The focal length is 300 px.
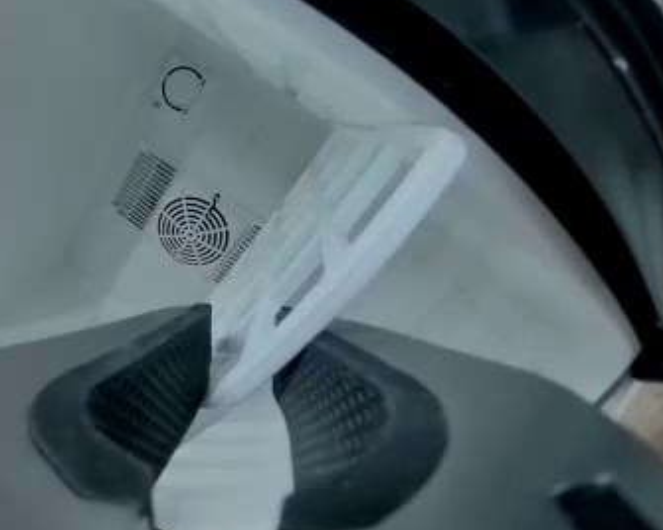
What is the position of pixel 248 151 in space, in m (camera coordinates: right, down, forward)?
(-0.075, -0.105, 0.259)

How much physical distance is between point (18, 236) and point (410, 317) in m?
0.417

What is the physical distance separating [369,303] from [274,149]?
0.667ft

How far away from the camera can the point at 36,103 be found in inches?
4.27

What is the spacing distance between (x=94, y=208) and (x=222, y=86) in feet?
0.678

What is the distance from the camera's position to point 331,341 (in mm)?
93

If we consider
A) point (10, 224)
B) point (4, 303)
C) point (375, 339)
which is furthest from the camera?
point (4, 303)

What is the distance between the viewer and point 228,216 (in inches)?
11.20

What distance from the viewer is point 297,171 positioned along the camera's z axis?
0.275 metres

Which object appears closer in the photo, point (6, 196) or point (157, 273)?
point (6, 196)

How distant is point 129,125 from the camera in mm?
226

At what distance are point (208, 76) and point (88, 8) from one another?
133 millimetres

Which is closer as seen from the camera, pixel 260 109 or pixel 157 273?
pixel 260 109

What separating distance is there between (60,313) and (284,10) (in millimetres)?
385

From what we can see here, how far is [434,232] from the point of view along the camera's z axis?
31.9 centimetres

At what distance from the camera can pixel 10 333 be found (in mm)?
204

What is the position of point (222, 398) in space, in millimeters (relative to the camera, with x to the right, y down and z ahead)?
(-34, 48, 101)

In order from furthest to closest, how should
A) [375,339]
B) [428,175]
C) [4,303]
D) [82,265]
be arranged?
[82,265] → [4,303] → [375,339] → [428,175]

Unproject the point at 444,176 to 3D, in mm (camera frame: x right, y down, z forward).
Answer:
(29, -20, 74)

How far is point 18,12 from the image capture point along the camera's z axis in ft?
0.179

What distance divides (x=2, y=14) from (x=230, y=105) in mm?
200

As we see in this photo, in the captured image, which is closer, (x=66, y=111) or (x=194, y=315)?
(x=194, y=315)

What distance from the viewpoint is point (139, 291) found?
32.4cm
